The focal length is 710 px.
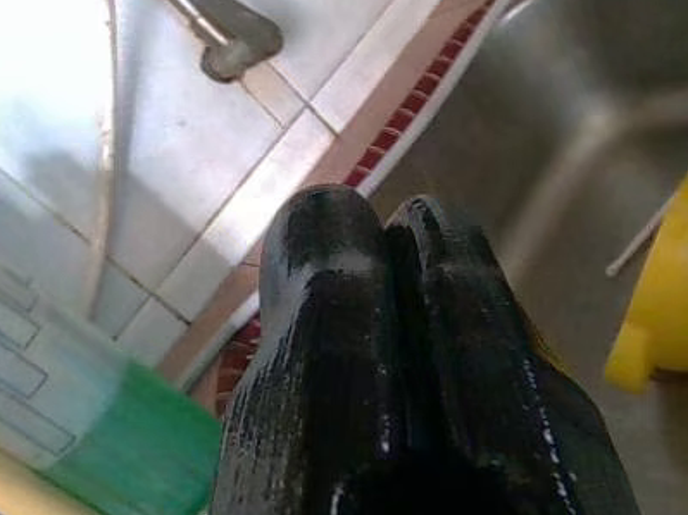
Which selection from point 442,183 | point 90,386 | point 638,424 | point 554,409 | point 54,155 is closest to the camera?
point 554,409

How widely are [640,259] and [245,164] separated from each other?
288 millimetres

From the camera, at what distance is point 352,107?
22.53 inches

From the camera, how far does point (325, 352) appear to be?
0.203 feet

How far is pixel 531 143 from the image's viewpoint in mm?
548

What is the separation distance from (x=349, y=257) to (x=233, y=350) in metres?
0.37

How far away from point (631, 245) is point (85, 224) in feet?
1.22

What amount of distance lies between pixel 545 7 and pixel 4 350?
1.448 feet

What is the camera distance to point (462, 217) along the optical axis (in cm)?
8.9

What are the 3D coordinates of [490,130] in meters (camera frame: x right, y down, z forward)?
(0.111, -0.098, 0.526)

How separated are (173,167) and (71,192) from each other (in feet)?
0.24

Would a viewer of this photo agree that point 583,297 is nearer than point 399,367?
No

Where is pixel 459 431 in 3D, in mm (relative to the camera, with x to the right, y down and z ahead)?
(10, 14, 60)

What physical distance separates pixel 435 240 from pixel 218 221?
1.455ft

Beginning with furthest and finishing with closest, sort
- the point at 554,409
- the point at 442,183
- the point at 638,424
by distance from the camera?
the point at 442,183, the point at 638,424, the point at 554,409

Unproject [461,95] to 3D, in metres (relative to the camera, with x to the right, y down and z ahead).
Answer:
(0.087, -0.121, 0.510)

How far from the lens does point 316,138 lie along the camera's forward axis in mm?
556

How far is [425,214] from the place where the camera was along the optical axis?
0.09 meters

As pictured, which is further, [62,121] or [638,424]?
[62,121]

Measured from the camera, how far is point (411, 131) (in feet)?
1.60

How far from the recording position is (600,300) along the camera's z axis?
46.7 cm

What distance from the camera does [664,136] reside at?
1.718 feet

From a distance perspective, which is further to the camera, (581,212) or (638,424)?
(581,212)
